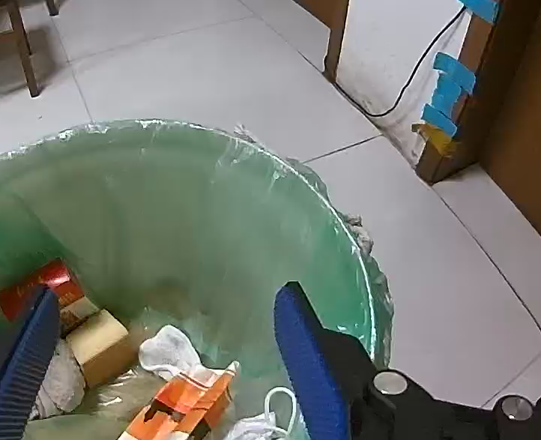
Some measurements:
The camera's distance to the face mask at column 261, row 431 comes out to 27cm.
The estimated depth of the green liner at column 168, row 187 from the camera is 28cm.
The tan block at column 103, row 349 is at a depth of 30cm.
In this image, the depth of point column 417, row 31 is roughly 110cm.
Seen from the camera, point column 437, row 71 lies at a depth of 110cm.
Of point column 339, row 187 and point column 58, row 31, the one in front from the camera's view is point column 339, row 187.
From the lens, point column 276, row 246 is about 27cm away.
